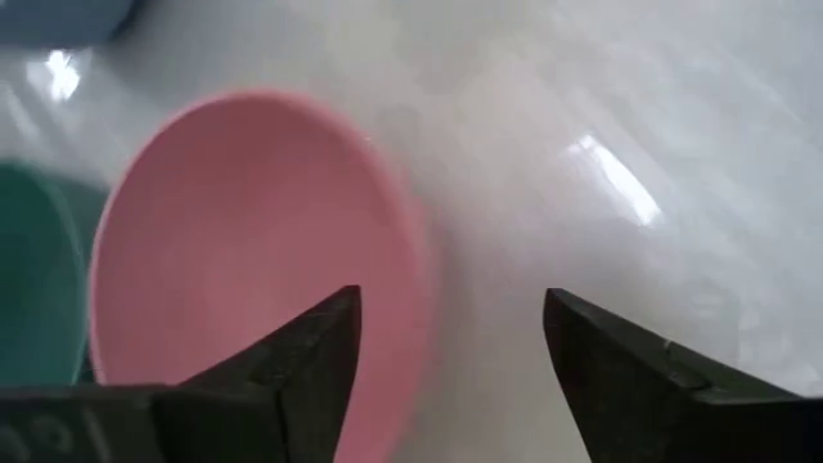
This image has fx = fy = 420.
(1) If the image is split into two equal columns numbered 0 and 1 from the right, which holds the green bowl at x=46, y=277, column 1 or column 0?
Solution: column 1
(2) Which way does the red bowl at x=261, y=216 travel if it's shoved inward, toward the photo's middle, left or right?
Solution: right
